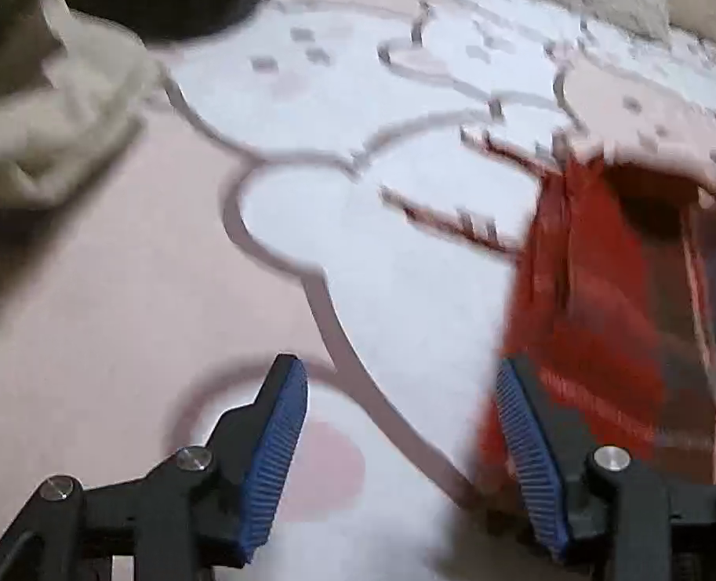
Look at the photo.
The range from the camera to the spot at x=137, y=426 is 17.7 cm.
From the viewpoint of this photo, the spot at x=106, y=384 is 18.4 cm away.
The photo places the spot at x=306, y=9 at a depth of 51.4 cm.
Depth comparison of the spot at x=244, y=441 and the spot at x=87, y=182: the farther is the spot at x=87, y=182.
Compared with the spot at x=426, y=519, the spot at x=80, y=201 is farther from the lens by 7.2 cm.
In the real scene, the spot at x=106, y=384 and the spot at x=306, y=9 are separated by 50.7 cm, point to point.
